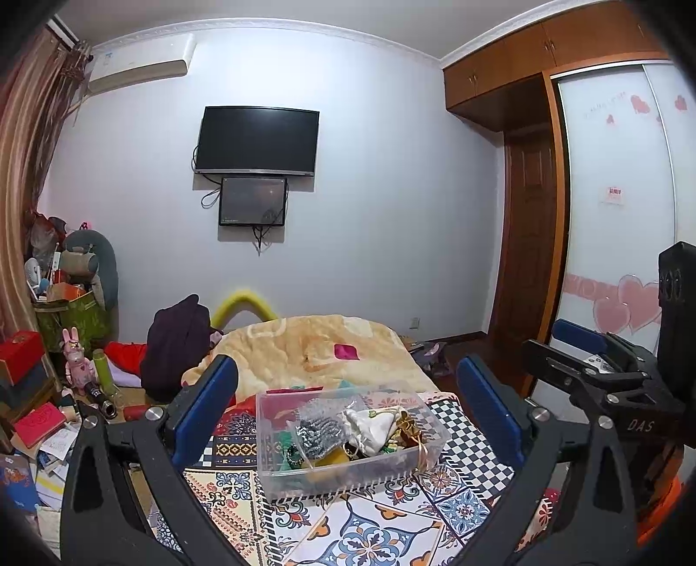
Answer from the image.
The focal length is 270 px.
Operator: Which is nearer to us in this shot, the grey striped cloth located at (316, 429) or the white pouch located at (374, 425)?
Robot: The grey striped cloth, by the look of it.
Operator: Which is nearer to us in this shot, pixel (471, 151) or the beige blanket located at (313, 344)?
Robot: The beige blanket located at (313, 344), by the look of it.
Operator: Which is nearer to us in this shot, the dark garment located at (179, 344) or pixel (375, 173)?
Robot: The dark garment located at (179, 344), by the look of it.
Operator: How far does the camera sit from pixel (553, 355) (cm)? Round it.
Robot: That's 11 cm.
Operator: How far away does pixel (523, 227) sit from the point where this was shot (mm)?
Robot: 1919 mm or so.
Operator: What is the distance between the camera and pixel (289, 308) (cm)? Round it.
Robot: Roughly 172 cm from the viewpoint.
